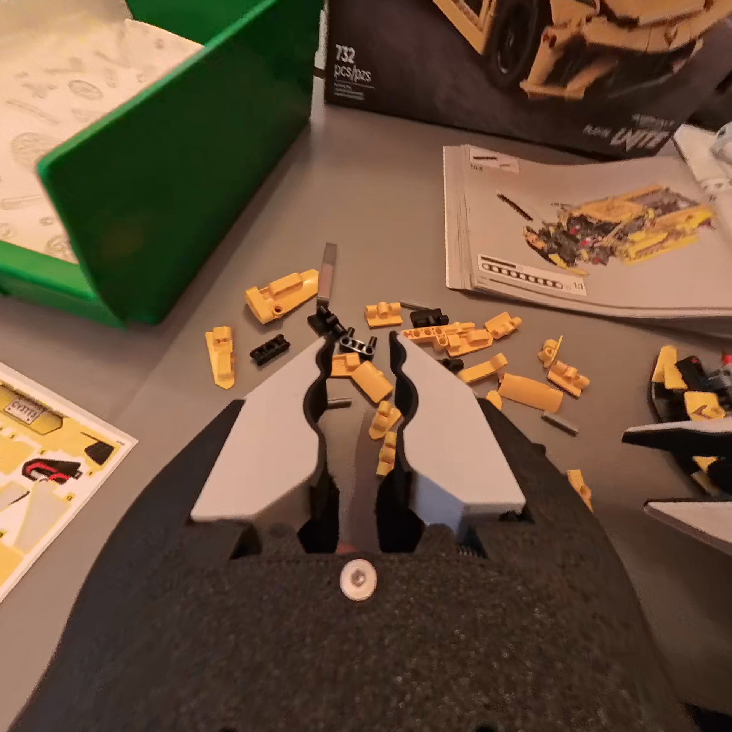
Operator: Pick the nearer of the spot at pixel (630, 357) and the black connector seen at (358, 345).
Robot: black connector seen at (358, 345)
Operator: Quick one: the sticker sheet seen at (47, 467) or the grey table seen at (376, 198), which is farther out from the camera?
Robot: grey table
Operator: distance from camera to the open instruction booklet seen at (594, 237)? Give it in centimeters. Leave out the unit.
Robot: 28.0
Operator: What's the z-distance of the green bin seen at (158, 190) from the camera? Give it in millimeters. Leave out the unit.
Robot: 142
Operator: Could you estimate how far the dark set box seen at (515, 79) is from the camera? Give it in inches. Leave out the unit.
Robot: 11.8
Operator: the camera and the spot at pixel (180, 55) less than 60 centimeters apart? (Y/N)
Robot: Y
